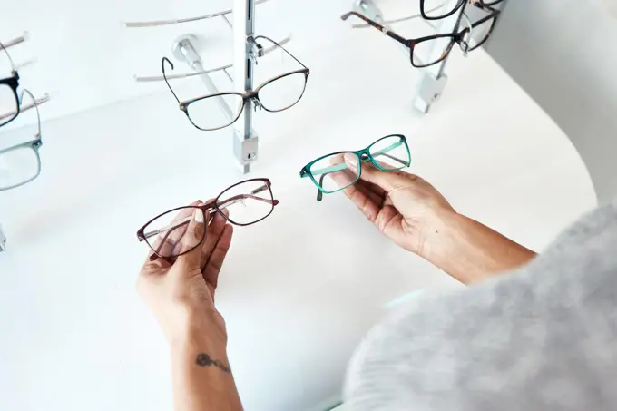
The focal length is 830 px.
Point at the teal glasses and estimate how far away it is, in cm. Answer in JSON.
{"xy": [347, 176], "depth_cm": 83.3}
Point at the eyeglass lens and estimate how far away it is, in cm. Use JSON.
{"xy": [173, 232], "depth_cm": 77.1}
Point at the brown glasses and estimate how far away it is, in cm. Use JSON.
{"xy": [230, 200], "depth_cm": 80.3}
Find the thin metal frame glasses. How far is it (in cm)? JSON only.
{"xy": [237, 93], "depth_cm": 73.7}
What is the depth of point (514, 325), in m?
0.484
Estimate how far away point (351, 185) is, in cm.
83.3
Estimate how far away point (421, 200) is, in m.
0.805
